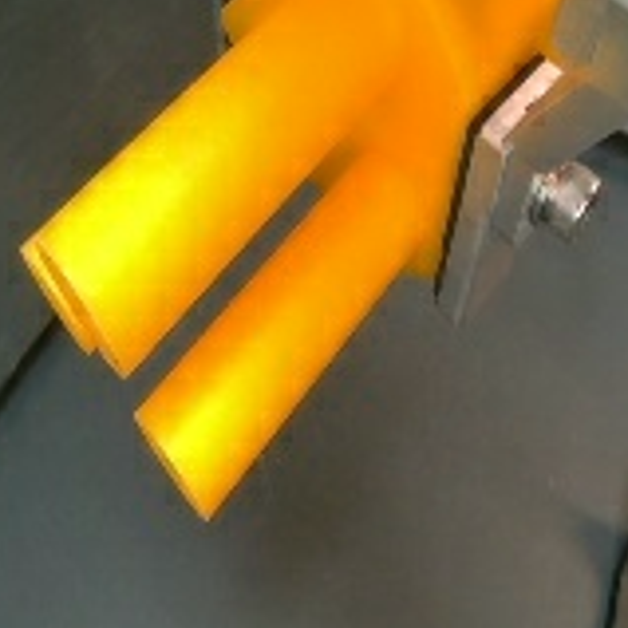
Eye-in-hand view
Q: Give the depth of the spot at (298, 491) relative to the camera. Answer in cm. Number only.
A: 21.1
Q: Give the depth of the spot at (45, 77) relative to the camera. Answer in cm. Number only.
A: 23.2
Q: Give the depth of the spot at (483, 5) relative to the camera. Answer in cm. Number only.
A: 10.4
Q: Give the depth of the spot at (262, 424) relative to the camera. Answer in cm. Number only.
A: 10.7
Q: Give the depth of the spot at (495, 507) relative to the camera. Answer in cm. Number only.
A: 20.9
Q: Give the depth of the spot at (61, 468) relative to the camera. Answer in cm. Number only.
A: 21.4
